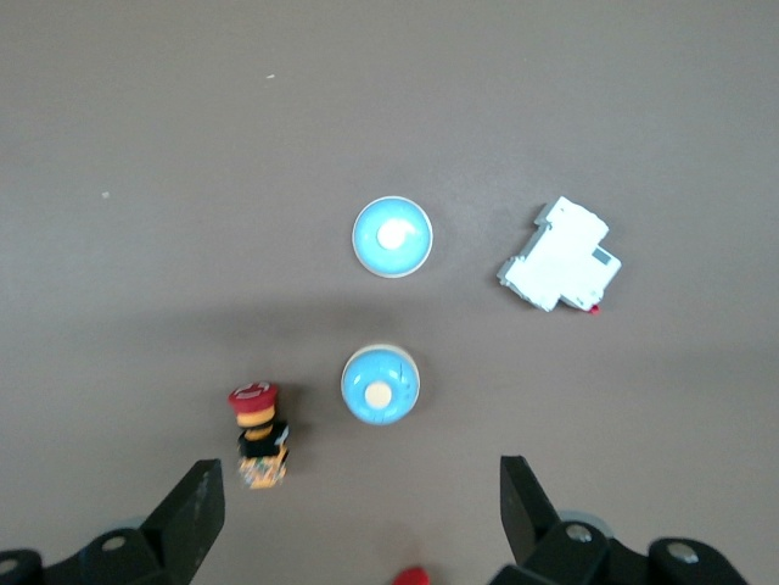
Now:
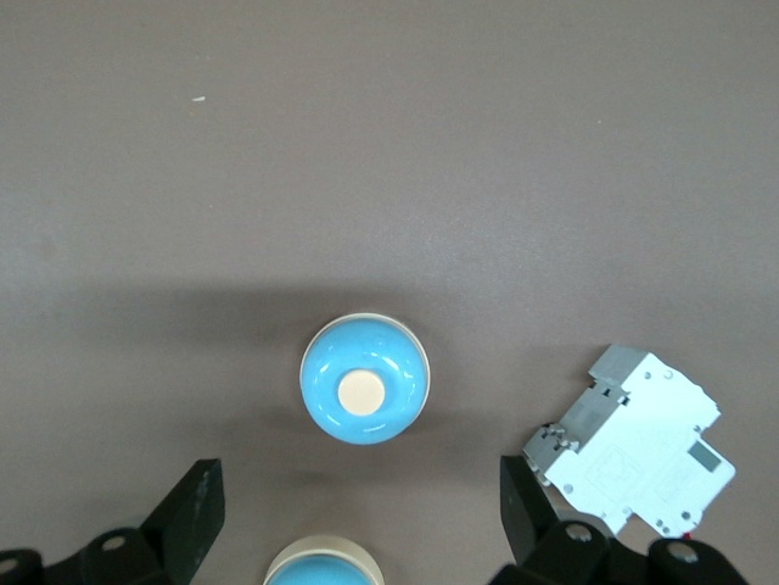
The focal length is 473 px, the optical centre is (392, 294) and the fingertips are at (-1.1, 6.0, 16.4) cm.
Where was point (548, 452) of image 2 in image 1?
[508, 267]
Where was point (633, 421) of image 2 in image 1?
[556, 239]
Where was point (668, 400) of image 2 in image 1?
[577, 225]
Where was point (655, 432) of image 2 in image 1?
[570, 244]
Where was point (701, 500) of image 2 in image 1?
[602, 283]
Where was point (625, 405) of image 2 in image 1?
[550, 230]
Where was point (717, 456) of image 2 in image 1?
[609, 255]
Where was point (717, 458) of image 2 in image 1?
[609, 257]
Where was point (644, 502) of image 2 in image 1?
[567, 287]
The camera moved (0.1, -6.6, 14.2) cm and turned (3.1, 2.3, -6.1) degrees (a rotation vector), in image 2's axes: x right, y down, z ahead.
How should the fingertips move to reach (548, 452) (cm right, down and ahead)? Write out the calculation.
Match in image 1: (508, 267)
Lens distortion: small
Without the rotation = (508, 267) rotated by (-3.1, -2.3, 6.1) degrees = (489, 304)
Parallax in y = 304 − 452 = -148 px
Pixels from centre = 304 − 294 = 10 px
Depth = (focal length × move down − pixels from centre × move ahead) ÷ parallax = (473 × (-6.6) − 10 × 14.2) ÷ (-148) = (-3121.8 − 142) ÷ (-148) = -3263.8 ÷ (-148) = 22.1 cm
Right of the camera = (x − centre x) × depth ÷ focal length = (548 − 392) × 22.1 ÷ 473 = 7.3 cm
Down from the camera = (y − centre y) × depth ÷ focal length = (452 − 294) × 22.1 ÷ 473 = 7.4 cm
Offset = (right, down, depth) − fingertips = (7.3, 7.4, 22.1) − (-1.1, 6.0, 16.4) = (8.4, 1.4, 5.7) cm
Between the fingers? no
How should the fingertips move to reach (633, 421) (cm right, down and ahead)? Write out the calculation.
Match in image 1: (556, 239)
Lens distortion: small
Without the rotation = (556, 239) rotated by (-3.1, -2.3, 6.1) degrees = (538, 282)
Parallax in y = 282 − 421 = -139 px
Pixels from centre = 282 − 294 = -12 px
Depth = (focal length × move down − pixels from centre × move ahead) ÷ parallax = (473 × (-6.6) − (-12) × 14.2) ÷ (-139) = (-3121.8 − (-170.4)) ÷ (-139) = -2951.4 ÷ (-139) = 21.2 cm
Right of the camera = (x − centre x) × depth ÷ focal length = (633 − 392) × 21.2 ÷ 473 = 10.8 cm
Down from the camera = (y − centre y) × depth ÷ focal length = (421 − 294) × 21.2 ÷ 473 = 5.7 cm
Offset = (right, down, depth) − fingertips = (10.8, 5.7, 21.2) − (-1.1, 6.0, 16.4) = (11.9, -0.3, 4.8) cm
Between the fingers? no
